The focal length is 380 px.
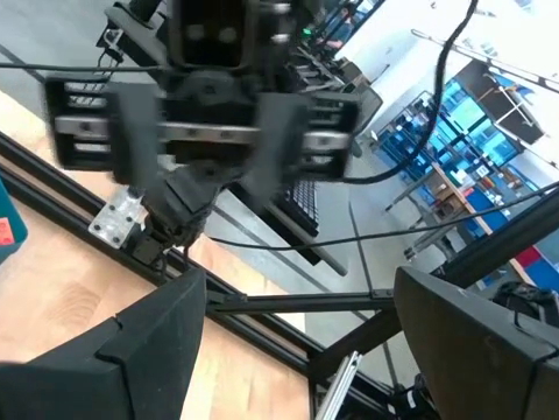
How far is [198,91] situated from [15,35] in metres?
2.58

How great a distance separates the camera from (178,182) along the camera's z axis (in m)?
0.50

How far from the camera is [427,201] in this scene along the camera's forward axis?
5.20m

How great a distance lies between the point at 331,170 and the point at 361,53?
499.9 cm

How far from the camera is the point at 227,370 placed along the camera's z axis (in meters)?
0.54

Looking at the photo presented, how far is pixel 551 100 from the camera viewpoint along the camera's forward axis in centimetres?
409.3

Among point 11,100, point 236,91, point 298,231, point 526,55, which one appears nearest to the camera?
point 236,91

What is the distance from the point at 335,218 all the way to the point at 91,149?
860mm

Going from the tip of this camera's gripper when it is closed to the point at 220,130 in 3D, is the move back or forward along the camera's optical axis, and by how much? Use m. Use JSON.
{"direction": "forward", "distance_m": 0.114}

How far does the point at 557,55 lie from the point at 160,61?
423.0 cm

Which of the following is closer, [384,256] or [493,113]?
[384,256]

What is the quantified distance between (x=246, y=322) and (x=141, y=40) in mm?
621

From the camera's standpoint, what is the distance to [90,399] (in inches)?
1.91

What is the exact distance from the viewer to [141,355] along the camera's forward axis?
2.50 inches

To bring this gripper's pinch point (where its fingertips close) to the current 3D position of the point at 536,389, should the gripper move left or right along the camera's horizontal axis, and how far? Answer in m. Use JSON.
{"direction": "right", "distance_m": 0.034}

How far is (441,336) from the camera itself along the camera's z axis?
0.08 m

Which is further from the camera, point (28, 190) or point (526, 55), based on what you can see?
point (526, 55)

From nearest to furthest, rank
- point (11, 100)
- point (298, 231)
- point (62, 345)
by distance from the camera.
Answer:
1. point (62, 345)
2. point (11, 100)
3. point (298, 231)

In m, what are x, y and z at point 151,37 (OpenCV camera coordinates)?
(-0.280, -0.376, 0.814)

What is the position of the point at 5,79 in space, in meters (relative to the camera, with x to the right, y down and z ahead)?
(-1.315, -0.623, 1.738)

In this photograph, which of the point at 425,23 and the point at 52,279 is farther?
the point at 425,23

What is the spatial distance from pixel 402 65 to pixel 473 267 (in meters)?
4.80

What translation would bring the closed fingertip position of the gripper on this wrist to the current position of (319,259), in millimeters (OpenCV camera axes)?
(88, 97, 784)

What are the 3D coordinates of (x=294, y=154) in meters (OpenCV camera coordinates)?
(0.008, -0.032, 0.219)

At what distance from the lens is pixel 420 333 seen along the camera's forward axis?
0.300ft

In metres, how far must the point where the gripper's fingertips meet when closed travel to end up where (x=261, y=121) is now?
0.12

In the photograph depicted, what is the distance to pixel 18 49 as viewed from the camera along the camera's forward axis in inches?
80.18
